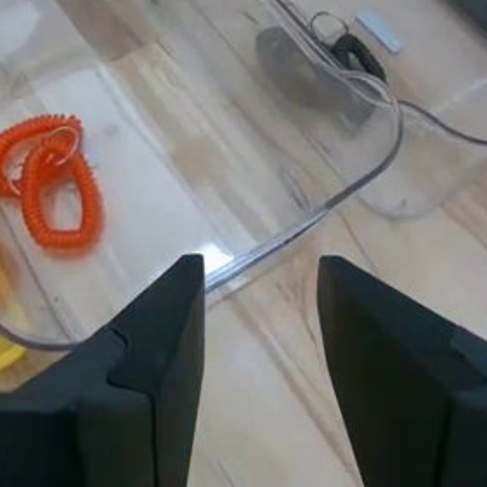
If we moved the orange coil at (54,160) instead of the camera, which way sideways would it need to go to be horizontally centred in the photo? right
Is a finger opening of 6.9 cm too small for the orange coil? Reply YES or NO. NO
